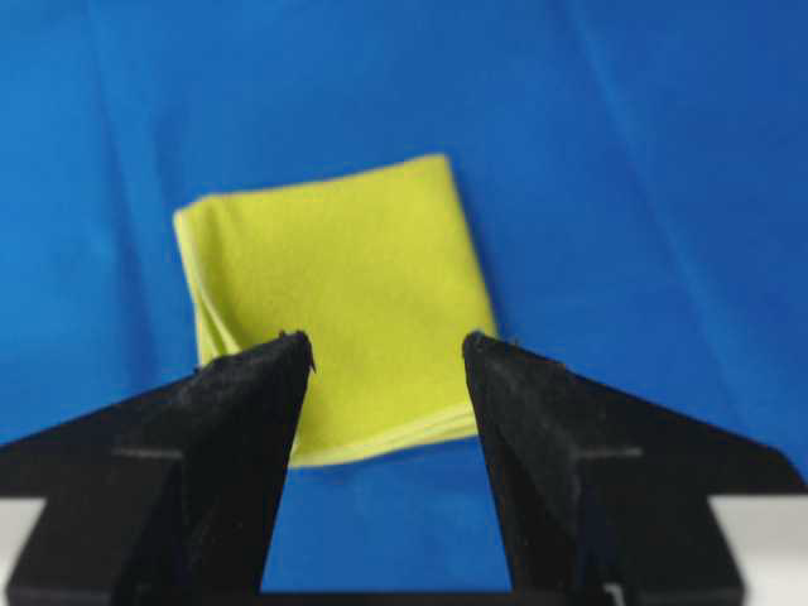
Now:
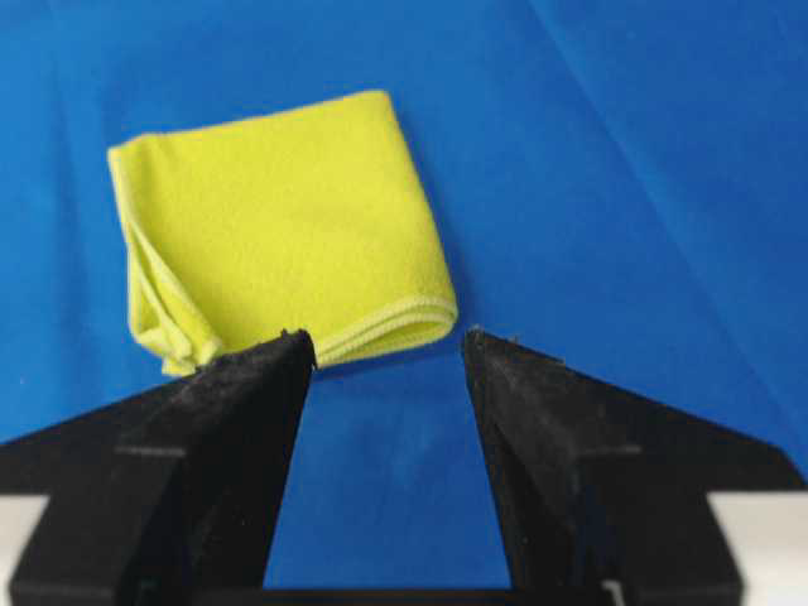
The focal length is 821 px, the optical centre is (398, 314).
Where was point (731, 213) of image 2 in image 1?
[759, 320]
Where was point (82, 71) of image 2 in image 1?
[134, 90]
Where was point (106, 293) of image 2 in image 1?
[172, 352]
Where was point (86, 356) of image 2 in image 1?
hidden
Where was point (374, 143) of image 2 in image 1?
[432, 215]
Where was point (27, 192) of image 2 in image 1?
[86, 231]
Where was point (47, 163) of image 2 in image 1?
[104, 198]
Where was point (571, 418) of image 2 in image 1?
on the gripper
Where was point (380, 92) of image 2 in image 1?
[441, 157]
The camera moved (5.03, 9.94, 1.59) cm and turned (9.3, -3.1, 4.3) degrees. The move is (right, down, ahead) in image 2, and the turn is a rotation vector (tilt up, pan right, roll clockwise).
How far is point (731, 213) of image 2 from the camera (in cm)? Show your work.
In image 1: (759, 320)
Lens distortion: small
Without the rotation = (759, 320) rotated by (-9.3, 3.1, -4.3) degrees = (823, 426)
Disparity in y = 426 - 213 = 213 px
Pixels from centre = 426 - 314 = 112 px
Depth = (focal length × move down - pixels from centre × move ahead) / disparity = (821 × 9.94 - 112 × 1.59) / 213 = (8160.74 - 178.08) / 213 = 7982.66 / 213 = 37.5 cm
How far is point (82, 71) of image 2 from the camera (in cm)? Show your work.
In image 1: (134, 90)
Lens distortion: small
Without the rotation = (134, 90) rotated by (-9.3, 3.1, -4.3) degrees = (178, 248)
Disparity in y = 248 - 71 = 177 px
Pixels from centre = 248 - 314 = -66 px
Depth = (focal length × move down - pixels from centre × move ahead) / disparity = (821 × 9.94 - (-66) × 1.59) / 177 = (8160.74 - (-104.94)) / 177 = 8265.68 / 177 = 46.7 cm
